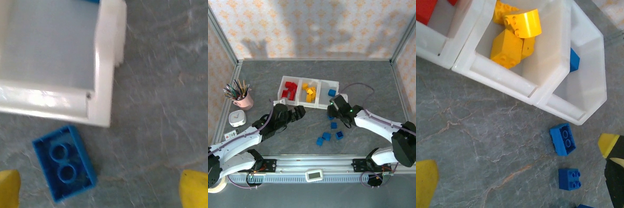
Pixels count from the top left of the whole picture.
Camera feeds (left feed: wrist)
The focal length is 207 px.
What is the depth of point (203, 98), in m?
0.166
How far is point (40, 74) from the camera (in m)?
0.185
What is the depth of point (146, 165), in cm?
16.3
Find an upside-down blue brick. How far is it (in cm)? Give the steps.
Position in the image: (64, 163)
Endpoints: (51, 132), (77, 193)
Apparent size = sqrt((77 - 51)^2 + (193 - 132)^2) = 66 px
Real size: about 4.7 cm
Depth = focal length * real size / apparent size = 207 * 4.7 / 66 = 14.7 cm
